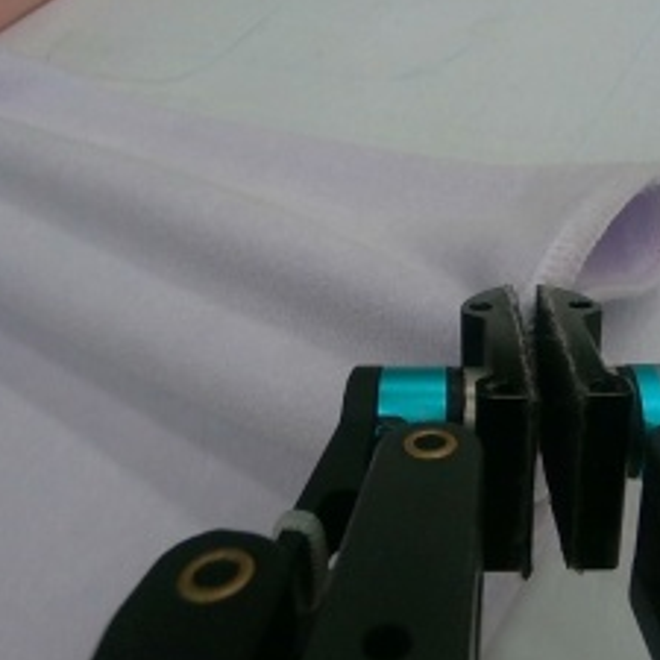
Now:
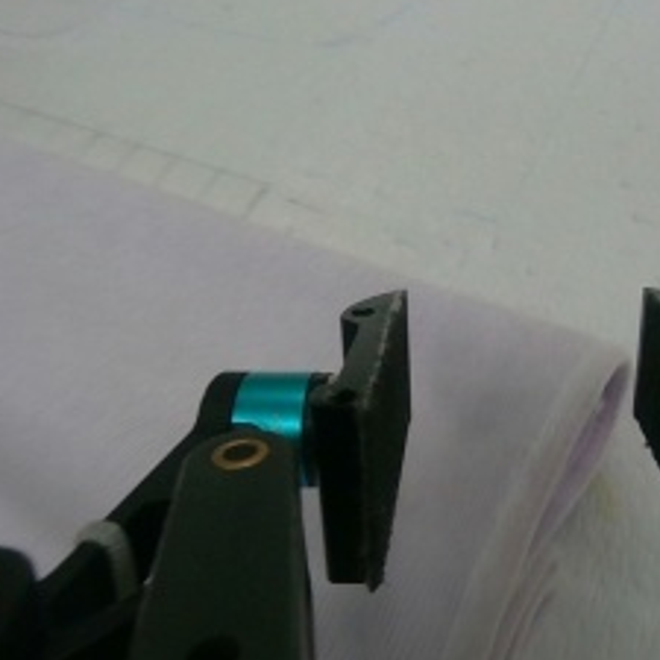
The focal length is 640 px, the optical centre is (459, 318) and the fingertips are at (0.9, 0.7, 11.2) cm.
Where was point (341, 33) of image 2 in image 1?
[413, 69]
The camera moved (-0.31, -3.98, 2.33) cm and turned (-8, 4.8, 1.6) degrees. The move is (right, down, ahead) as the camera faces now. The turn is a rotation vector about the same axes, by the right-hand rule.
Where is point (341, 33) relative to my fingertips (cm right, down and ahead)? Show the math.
Match in image 1: (413, 69)
Lens distortion: small
Corrected for the turn = (413, 69) rotated by (8, -4.8, -1.6) degrees = (345, -42)
Disparity in y = -42 − 33 = -75 px
Pixels from centre = -42 − 318 = -360 px
Depth = (focal length × move down − pixels from centre × move ahead) / disparity = (640 × (-3.98) − (-360) × 2.33) / (-75) = (-2547.2 − (-838.8)) / (-75) = -1708.4 / (-75) = 22.8 cm
Right of the camera = (x − centre x) × depth / focal length = (341 − 459) × 22.8 / 640 = -4.2 cm
Down from the camera = (y − centre y) × depth / focal length = (33 − 318) × 22.8 / 640 = -10.2 cm
From the fingertips = (right, down, depth) − fingertips = (-4.2, -10.2, 22.8) − (0.9, 0.7, 11.2) = (-5.1, -10.9, 11.6) cm
Between the fingers? no
